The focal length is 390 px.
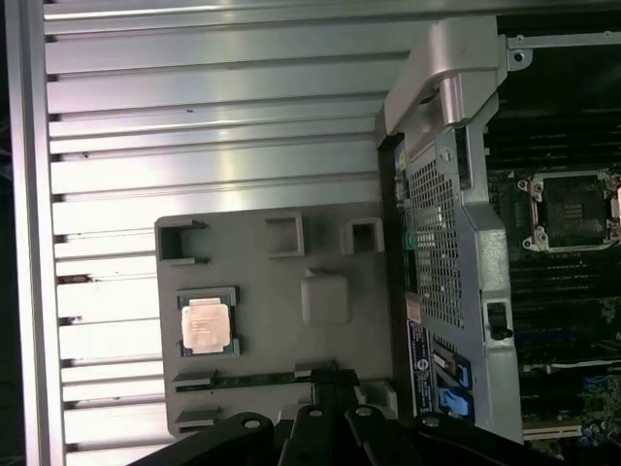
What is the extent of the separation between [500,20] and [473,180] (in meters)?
0.09

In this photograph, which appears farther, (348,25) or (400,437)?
(348,25)

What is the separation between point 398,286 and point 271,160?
6.74 inches

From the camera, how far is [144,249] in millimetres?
369

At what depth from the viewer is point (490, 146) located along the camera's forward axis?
36.0cm

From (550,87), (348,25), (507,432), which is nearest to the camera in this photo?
(507,432)

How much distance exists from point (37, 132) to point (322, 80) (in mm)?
284

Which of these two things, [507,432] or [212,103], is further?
[212,103]

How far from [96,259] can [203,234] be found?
10.8cm

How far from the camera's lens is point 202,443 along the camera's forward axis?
0.316ft

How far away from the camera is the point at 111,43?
0.38 metres

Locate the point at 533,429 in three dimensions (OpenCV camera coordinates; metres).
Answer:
(0.206, 0.177, 0.350)

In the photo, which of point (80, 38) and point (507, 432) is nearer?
point (507, 432)

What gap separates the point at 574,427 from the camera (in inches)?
13.89

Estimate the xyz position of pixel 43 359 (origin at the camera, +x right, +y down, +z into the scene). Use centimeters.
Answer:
(-25.5, 11.6, 36.3)

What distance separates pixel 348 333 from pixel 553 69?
0.864 ft

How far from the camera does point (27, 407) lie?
357 millimetres

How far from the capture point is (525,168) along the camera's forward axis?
1.184ft

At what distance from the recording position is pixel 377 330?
0.36 m

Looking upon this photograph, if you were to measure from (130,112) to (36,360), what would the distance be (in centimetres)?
25.5

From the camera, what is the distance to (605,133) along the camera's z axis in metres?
0.36

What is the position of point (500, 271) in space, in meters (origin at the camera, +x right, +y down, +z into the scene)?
(0.102, 0.018, 0.205)

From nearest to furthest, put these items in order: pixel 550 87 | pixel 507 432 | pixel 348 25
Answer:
1. pixel 507 432
2. pixel 550 87
3. pixel 348 25
